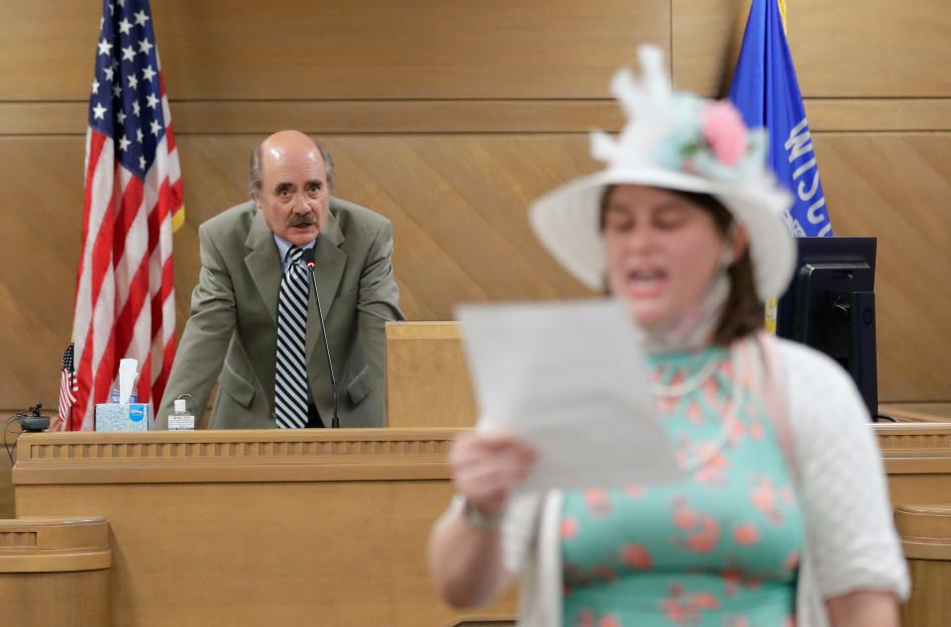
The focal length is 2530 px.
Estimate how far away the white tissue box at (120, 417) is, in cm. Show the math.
Edges: (94, 417), (152, 417)
Actual size ≈ 15.8 cm
Size in the image = 152 - 94 = 58 px
Distance from the camera = focal length * actual size / size in the image = 2530 * 15.8 / 58 = 689.2 cm
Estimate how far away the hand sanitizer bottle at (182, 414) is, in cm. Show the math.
Edges: (180, 397), (180, 430)
Actual size ≈ 9.0 cm
Size in the image = 430 - 397 = 33 px
Distance from the camera = focal length * actual size / size in the image = 2530 * 9.0 / 33 = 690.0 cm
